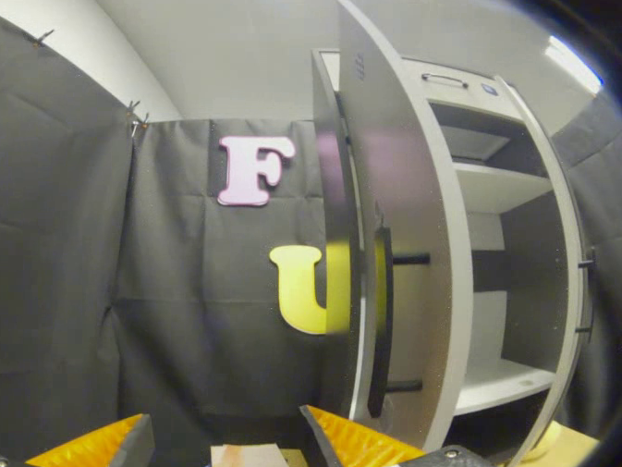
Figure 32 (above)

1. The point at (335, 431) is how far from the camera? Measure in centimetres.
roughly 10.8 centimetres
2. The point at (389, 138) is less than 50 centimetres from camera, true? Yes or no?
yes
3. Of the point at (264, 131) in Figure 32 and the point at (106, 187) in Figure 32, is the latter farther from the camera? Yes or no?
no
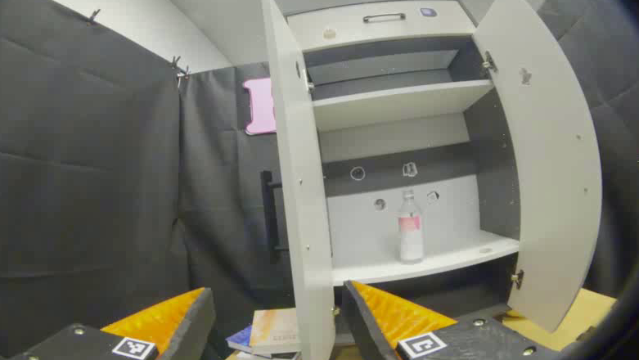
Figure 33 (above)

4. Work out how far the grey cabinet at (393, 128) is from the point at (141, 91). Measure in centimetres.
roughly 106.8 centimetres
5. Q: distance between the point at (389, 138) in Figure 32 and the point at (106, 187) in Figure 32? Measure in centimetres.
roughly 90.8 centimetres
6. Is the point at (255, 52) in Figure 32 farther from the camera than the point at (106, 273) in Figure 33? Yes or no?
yes
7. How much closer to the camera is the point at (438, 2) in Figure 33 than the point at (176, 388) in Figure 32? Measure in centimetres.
17.1 centimetres
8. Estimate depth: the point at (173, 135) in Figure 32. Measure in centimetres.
roughly 105.3 centimetres
